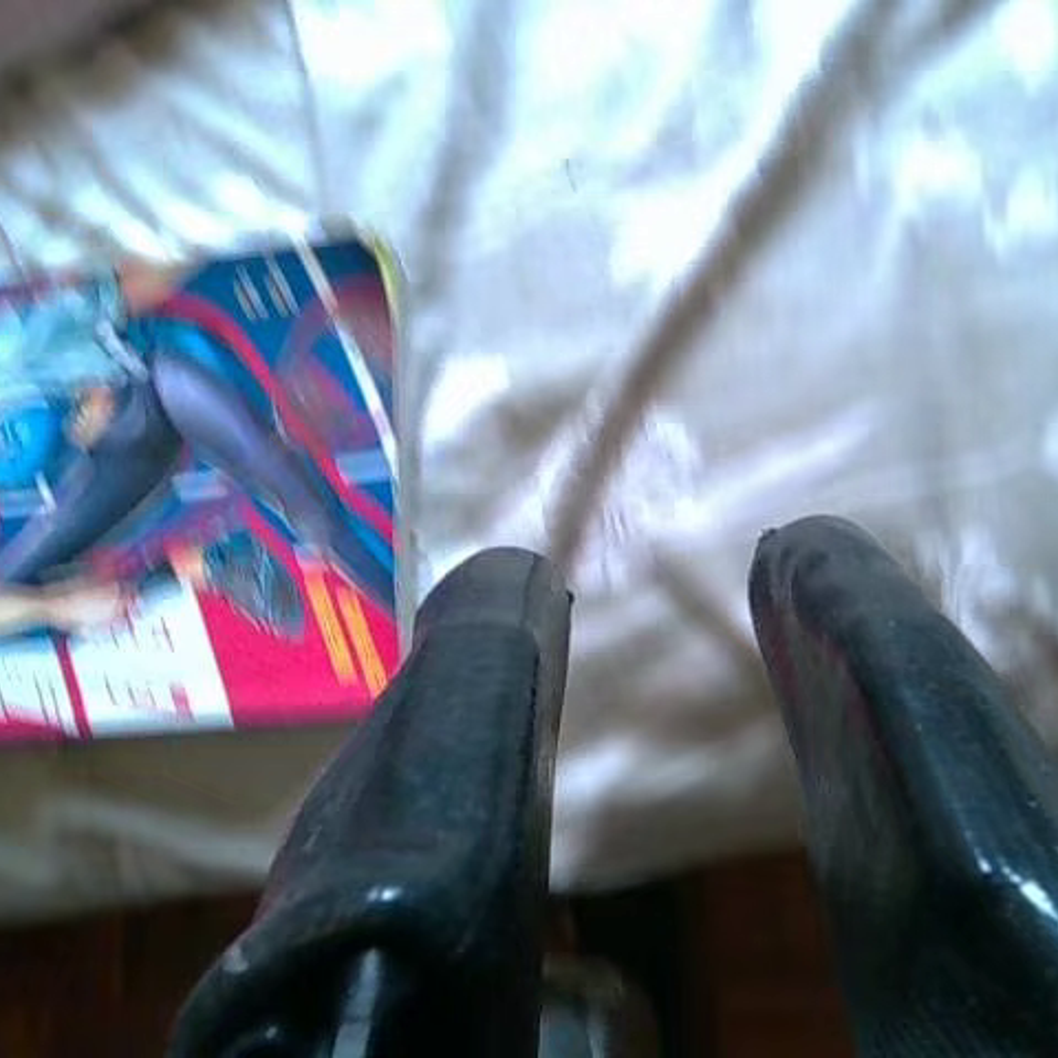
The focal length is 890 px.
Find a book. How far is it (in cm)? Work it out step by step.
Location: (175, 452)
Endpoints: (172, 266), (175, 729)
Size in pixels = √((175 − 172)² + (729 − 266)²) = 463 px
Real size ≈ 14.8 cm
Distance = focal length × real size ÷ size in pixels = 890 × 14.8 ÷ 463 = 28.4 cm
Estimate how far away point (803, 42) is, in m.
0.270
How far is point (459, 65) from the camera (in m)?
0.287
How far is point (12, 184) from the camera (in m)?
0.300
